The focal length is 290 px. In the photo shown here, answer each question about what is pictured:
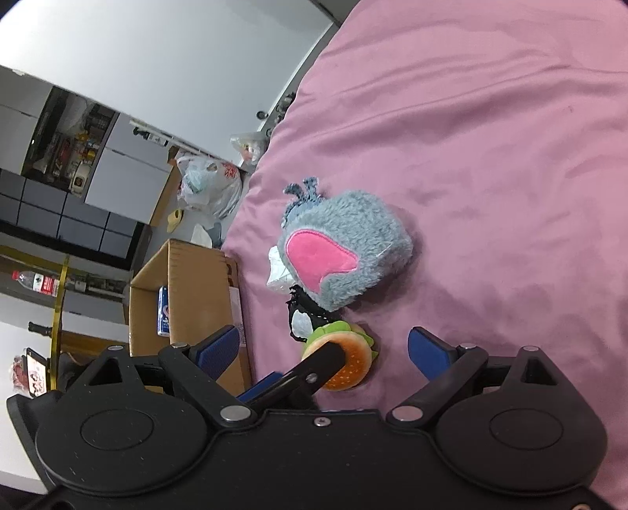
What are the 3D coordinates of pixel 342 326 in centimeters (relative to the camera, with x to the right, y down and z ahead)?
(1.3, 4.8, 20.3)

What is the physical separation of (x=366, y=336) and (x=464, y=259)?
0.09 meters

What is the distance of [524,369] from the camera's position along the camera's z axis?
0.216 feet

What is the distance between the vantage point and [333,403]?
21.7 cm

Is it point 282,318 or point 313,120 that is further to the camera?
point 313,120

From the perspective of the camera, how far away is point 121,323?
7.062 ft

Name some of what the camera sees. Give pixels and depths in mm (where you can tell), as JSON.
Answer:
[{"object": "grey plush", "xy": [342, 254], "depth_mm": 173}, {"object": "burger plush", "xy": [351, 369]}]

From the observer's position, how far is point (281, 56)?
1.11 metres

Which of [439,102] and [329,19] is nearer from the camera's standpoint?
[439,102]

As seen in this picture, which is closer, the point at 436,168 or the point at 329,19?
the point at 436,168

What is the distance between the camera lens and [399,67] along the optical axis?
0.24 m

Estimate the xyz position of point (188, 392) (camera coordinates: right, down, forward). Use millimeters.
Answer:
(-33, 33, 62)

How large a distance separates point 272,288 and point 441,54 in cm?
27.4

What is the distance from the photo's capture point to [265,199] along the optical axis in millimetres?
343

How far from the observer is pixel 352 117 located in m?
0.27

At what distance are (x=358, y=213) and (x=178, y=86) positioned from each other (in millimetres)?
1175

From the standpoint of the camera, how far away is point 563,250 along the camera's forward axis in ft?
0.41

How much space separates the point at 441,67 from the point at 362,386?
276 millimetres
